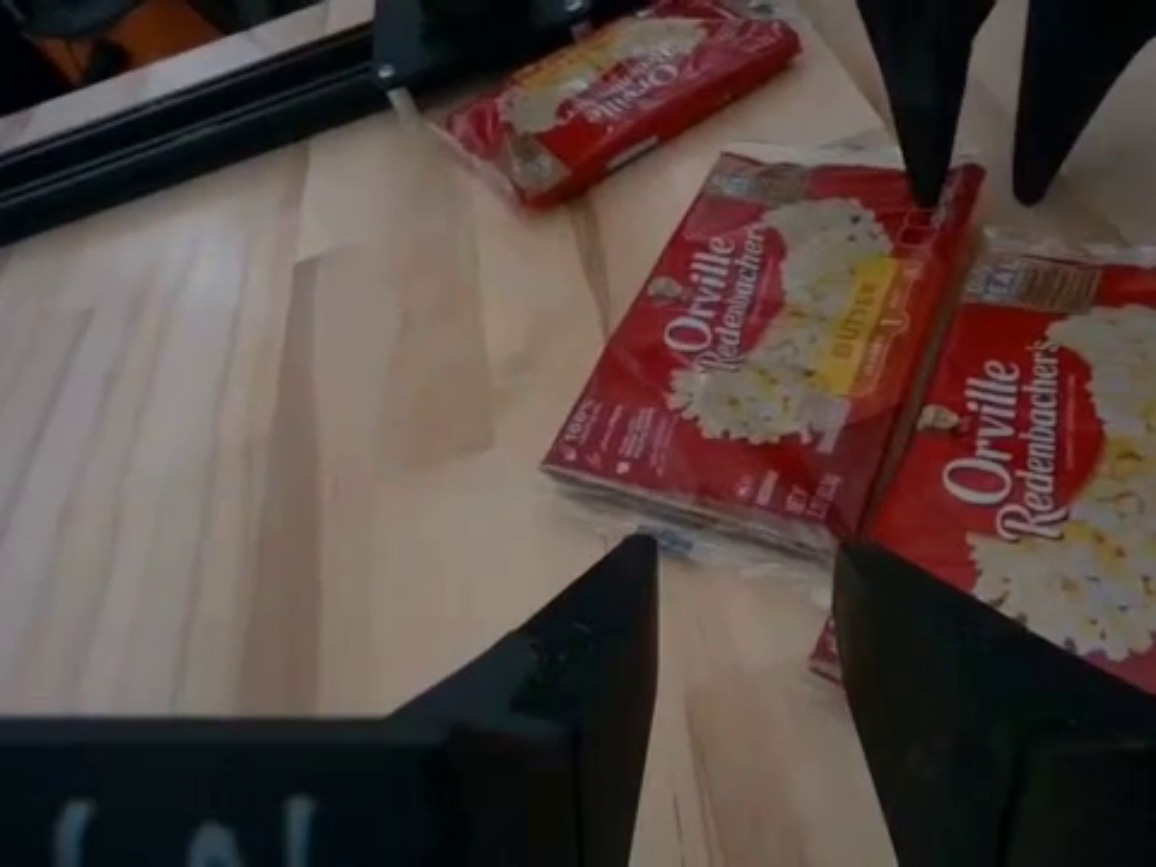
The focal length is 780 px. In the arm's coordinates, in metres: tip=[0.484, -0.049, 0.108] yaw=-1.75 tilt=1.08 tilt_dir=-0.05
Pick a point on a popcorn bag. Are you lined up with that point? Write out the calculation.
Popcorn bag: at (747, 388)
Going straight down, the gripper lands at: (833, 789)
Gap right in the image ≈ -0.010 m
Gap up in the image ≈ 0.111 m
Image right, in the arm's axes = (cos(yaw), sin(yaw)) = (cos(-1.75), sin(-1.75)) = (-0.178, -0.984)
Image up, in the arm's axes = (-sin(yaw), cos(yaw)) = (0.984, -0.178)
Move = gap right × image right + gap up × image up = -0.010 × (-0.178, -0.984) + 0.111 × (0.984, -0.178) = (0.111, -0.010) m
Goal = tip + move = (0.484, -0.049) + (0.111, -0.010) = (0.595, -0.059) m
Distance to move = √(0.111² + (-0.010)²) = 0.111 m
Lined up (within 0.02 m)? 0.111 ≥ 0.02, so no
